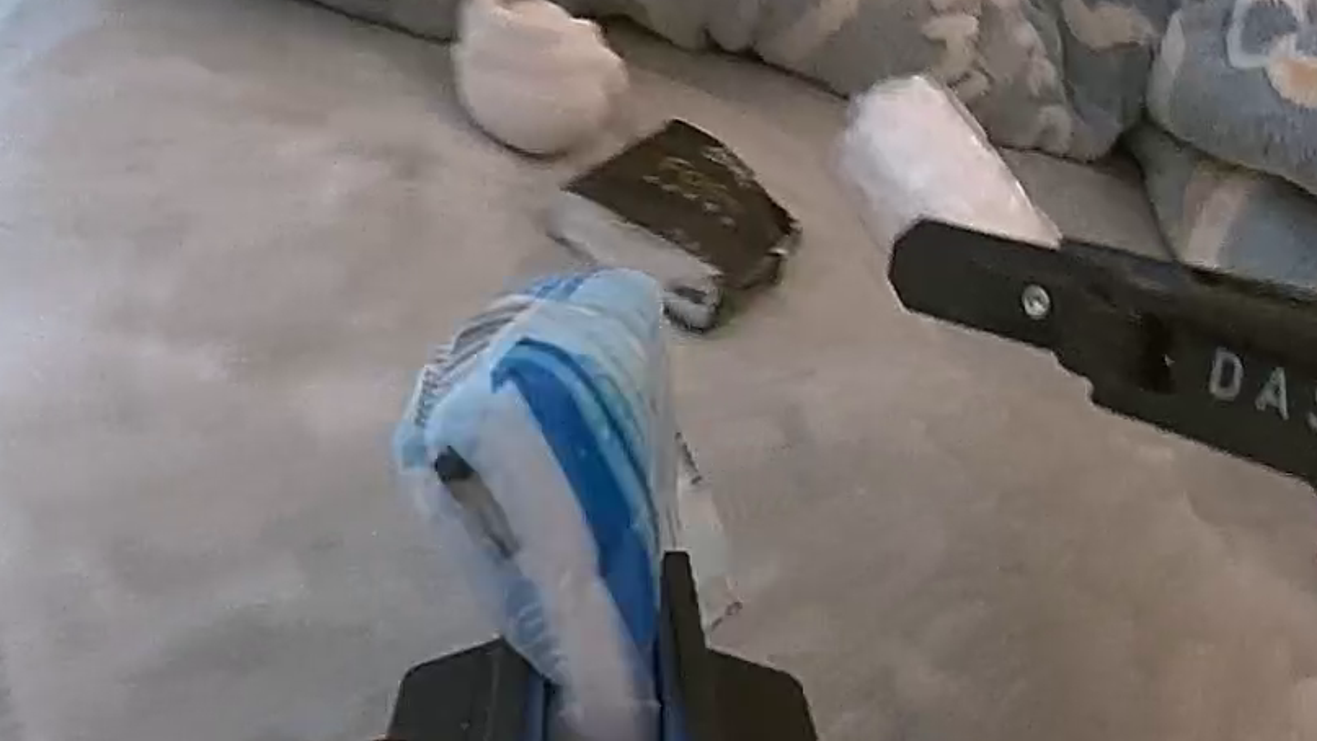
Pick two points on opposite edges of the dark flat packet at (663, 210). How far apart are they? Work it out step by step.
Real span ≈ 6.0 cm
Endpoints: (601, 159), (761, 291)
Span in pixels = √((761 - 601)² + (291 - 159)²) = 207 px
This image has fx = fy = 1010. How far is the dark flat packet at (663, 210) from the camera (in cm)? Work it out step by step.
Depth = focal length · real span / span in pixels = 1010 · 6.0 / 207 = 29.3 cm
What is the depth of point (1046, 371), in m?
0.308
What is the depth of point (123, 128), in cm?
26.2
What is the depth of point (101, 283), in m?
0.221
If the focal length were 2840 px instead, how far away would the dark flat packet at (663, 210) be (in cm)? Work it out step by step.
Depth = focal length · real span / span in pixels = 2840 · 6.0 / 207 = 82.3 cm
